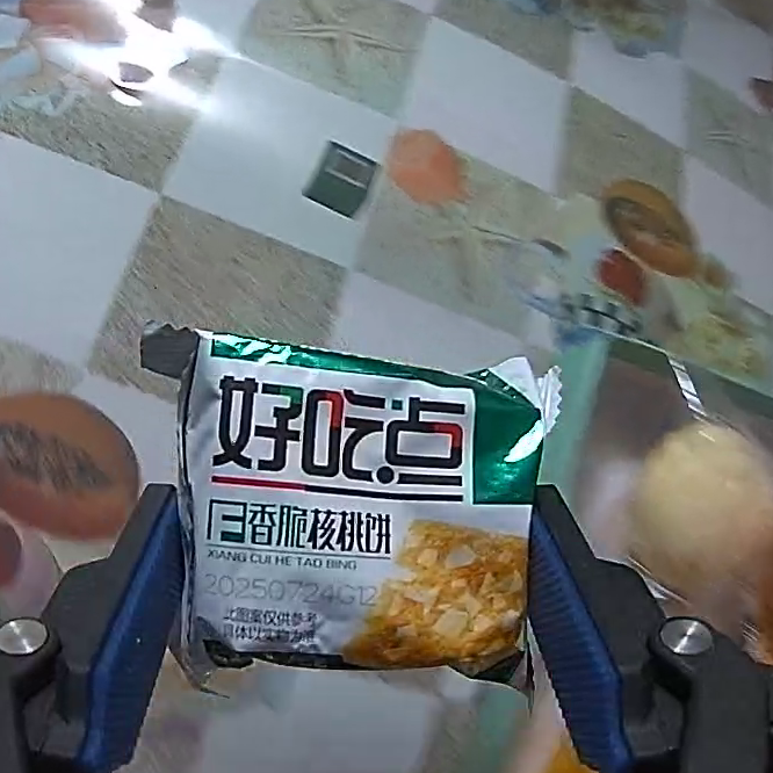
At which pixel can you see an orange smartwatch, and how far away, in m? Not in view
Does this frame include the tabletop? Yes
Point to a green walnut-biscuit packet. (358, 518)
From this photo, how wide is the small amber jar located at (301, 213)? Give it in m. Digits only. Can't see any small amber jar
